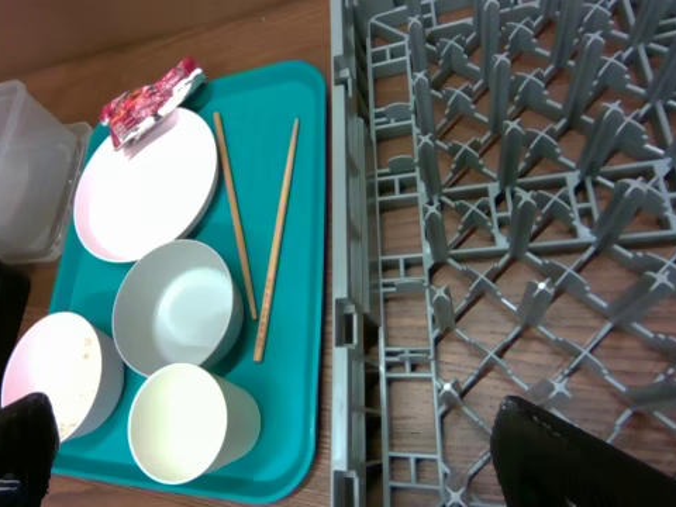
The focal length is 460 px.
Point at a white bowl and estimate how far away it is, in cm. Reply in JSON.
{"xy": [65, 365], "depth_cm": 45.3}
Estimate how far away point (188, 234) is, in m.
0.454
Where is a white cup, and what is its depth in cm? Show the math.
Pixel: (193, 414)
Opposite edges: (163, 367), (214, 469)
Size in pixels = sqrt((214 - 163)^2 + (469 - 367)^2) = 114 px
Actual size: about 7.6 cm
Depth = focal length * actual size / size in pixels = 460 * 7.6 / 114 = 30.7 cm
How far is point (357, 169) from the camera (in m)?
0.334
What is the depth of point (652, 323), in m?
0.290
